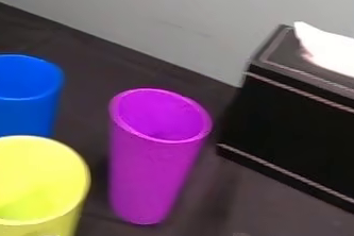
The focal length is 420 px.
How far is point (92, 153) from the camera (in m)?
0.36
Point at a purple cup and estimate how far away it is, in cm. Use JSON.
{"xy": [156, 151], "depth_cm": 24.9}
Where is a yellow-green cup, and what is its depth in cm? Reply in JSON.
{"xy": [19, 203], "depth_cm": 24.4}
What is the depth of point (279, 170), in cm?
35.7
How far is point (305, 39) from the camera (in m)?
0.36
